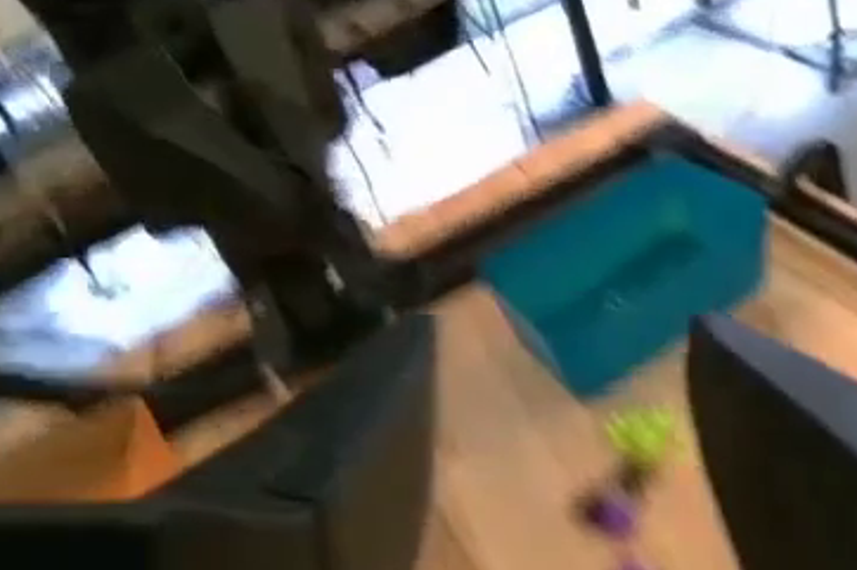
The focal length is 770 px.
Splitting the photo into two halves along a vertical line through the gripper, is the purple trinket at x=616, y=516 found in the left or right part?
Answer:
right
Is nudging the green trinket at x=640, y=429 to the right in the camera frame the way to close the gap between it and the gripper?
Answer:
no
